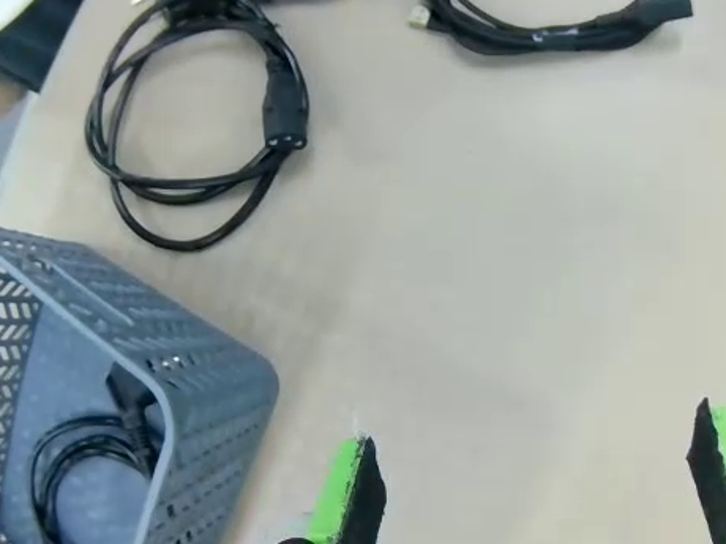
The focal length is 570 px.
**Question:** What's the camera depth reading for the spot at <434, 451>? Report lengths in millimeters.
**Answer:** 312 mm

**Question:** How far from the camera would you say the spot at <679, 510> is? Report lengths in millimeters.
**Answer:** 272 mm

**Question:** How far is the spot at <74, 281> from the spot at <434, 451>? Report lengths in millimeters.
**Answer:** 222 mm

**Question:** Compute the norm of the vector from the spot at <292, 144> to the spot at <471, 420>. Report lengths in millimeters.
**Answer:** 181 mm

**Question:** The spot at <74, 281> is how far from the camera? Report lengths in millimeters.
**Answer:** 288 mm

